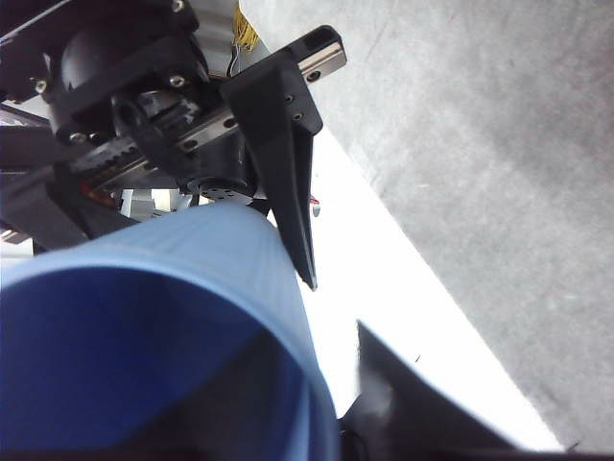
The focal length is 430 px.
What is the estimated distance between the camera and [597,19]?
22.3 centimetres

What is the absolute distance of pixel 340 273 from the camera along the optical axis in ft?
1.427

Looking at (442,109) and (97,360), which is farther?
(442,109)

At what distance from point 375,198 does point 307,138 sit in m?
0.202

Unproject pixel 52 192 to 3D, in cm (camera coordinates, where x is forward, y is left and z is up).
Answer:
(15.3, 9.2, 1.3)

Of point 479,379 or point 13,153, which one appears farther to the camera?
point 479,379

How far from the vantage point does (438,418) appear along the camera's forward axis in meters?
0.075

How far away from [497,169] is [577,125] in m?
0.052

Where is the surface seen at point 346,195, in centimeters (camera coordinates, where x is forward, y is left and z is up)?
(42.8, -3.1, 3.3)

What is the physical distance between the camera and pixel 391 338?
1.188 feet

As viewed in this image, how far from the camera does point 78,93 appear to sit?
0.153m

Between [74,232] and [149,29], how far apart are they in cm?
8.1

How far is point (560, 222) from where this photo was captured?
239 millimetres

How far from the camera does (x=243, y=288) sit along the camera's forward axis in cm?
8.3

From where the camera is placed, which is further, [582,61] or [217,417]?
[582,61]

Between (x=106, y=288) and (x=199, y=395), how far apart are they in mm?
68

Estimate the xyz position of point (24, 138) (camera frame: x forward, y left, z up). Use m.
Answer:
(0.217, 0.145, 0.045)

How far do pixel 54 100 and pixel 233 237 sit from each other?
95 mm

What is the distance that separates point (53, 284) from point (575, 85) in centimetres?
25.6

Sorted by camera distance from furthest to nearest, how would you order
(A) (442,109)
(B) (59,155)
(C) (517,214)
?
(A) (442,109) → (C) (517,214) → (B) (59,155)

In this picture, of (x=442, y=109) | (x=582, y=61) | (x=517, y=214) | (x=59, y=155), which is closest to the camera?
(x=59, y=155)

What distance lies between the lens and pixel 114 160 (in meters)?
0.172

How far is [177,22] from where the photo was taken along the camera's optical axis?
0.559 feet
